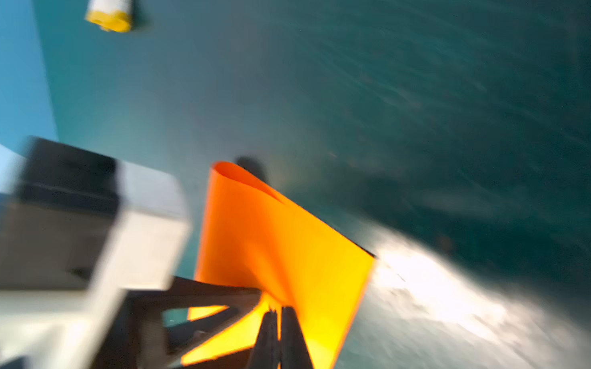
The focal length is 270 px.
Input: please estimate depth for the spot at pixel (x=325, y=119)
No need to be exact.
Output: 12 cm
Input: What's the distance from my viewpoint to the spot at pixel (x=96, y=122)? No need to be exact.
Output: 33 cm
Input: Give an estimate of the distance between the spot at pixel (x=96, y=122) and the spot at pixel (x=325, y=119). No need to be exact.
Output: 35 cm
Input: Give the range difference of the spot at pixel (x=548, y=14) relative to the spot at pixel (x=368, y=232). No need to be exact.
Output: -5 cm
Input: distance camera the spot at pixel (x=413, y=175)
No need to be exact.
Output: 11 cm
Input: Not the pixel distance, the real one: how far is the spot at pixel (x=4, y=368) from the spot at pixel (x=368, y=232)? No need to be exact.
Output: 14 cm
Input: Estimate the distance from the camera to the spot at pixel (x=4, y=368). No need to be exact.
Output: 8 cm
